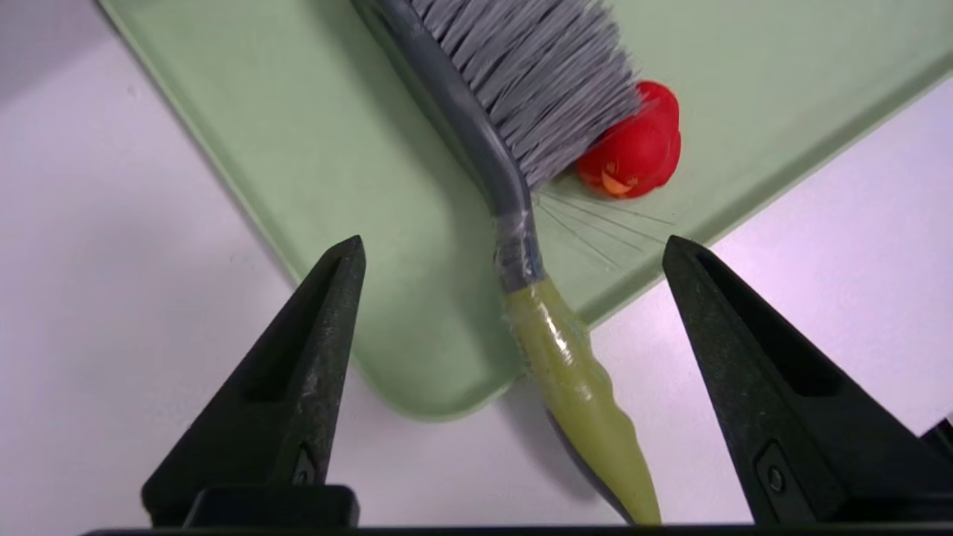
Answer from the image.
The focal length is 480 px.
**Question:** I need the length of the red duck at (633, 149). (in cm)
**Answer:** It's about 4.8 centimetres long.

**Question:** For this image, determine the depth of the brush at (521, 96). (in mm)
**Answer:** Depth: 191 millimetres.

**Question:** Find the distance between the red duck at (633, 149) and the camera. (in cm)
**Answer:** I'd estimate 19.0 centimetres.

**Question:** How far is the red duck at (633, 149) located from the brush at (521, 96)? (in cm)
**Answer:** About 4.9 centimetres, straight-line.

